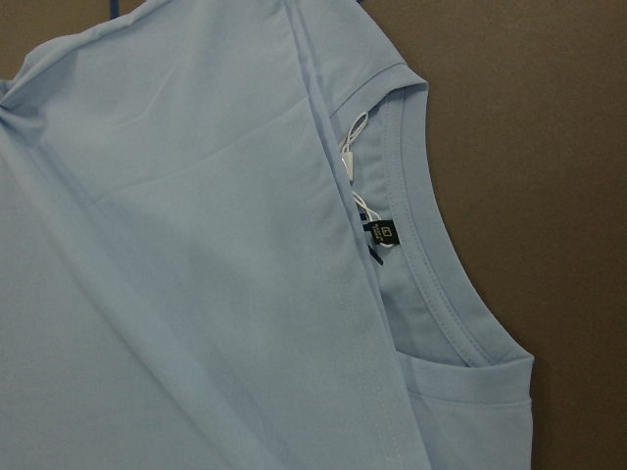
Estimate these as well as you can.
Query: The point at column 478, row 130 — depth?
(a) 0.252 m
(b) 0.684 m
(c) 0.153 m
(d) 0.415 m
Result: a
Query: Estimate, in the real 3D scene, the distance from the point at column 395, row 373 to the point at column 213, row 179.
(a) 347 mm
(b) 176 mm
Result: b
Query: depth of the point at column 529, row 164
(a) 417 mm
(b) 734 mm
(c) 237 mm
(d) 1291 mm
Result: c
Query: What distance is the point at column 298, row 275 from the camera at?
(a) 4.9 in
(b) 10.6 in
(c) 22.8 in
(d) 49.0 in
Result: b
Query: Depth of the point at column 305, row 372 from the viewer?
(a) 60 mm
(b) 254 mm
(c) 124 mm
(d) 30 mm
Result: b
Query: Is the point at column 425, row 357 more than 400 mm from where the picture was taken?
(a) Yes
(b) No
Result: b
